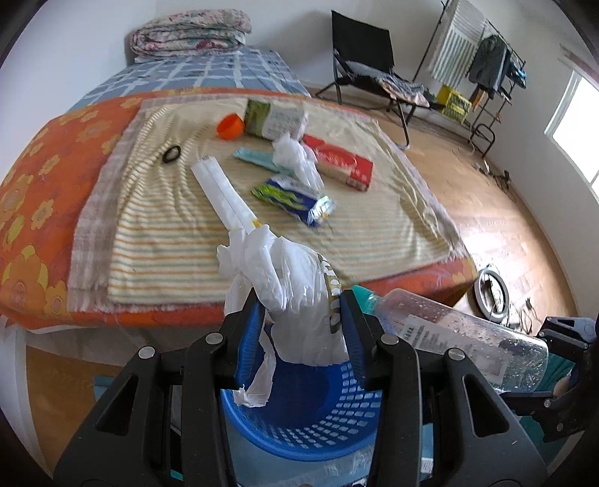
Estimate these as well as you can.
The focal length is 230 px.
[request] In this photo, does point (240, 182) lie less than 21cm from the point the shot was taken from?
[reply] no
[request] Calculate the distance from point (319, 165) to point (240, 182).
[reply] about 12.7cm
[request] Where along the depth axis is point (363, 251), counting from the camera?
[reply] about 29.3cm
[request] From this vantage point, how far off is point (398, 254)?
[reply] about 30.8cm
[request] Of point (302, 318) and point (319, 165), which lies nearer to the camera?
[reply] point (302, 318)
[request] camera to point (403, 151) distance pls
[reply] about 127.7cm
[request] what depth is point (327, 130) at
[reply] about 46.6cm
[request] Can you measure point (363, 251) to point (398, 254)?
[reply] about 6.0cm
